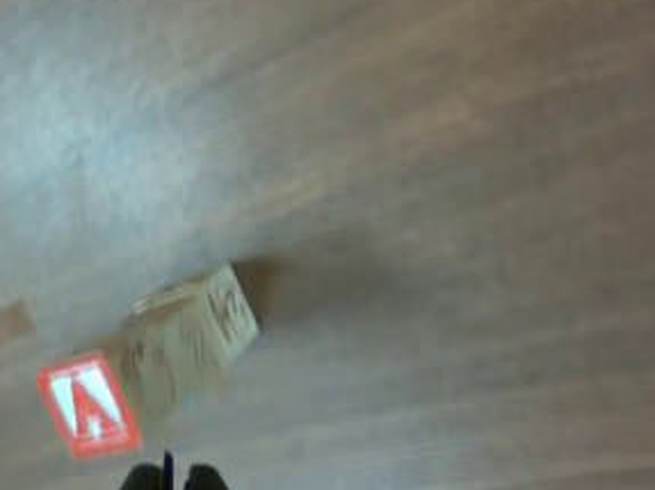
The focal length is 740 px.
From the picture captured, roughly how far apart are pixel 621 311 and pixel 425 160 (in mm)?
76

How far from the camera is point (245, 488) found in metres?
0.318

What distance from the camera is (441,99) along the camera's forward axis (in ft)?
0.819

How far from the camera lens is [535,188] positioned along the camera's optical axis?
0.250 metres

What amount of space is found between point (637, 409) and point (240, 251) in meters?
0.142

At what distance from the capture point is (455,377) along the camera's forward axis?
0.276m

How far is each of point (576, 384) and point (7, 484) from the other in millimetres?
278

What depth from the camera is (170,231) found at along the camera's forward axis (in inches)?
11.56

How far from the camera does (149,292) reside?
0.304 metres

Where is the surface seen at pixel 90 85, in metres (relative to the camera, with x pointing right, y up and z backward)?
(-0.095, 0.064, -0.285)

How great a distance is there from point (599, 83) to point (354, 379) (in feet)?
0.429

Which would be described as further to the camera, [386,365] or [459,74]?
[386,365]

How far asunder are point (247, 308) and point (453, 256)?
0.261 feet

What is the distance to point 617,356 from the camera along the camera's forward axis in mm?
257

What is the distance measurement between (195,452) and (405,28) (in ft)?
0.640

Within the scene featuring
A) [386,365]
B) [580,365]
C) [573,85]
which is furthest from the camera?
[386,365]

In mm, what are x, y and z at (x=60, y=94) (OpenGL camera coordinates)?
(-110, 62, -290)

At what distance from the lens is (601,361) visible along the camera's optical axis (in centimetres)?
26.0

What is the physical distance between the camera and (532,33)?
23.7cm

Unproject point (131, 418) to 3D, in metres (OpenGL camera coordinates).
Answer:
(-0.057, -0.051, -0.211)

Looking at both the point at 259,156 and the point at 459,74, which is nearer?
the point at 459,74

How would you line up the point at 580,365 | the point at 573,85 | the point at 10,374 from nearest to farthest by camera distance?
the point at 573,85 → the point at 580,365 → the point at 10,374

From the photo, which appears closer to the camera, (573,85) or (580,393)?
(573,85)
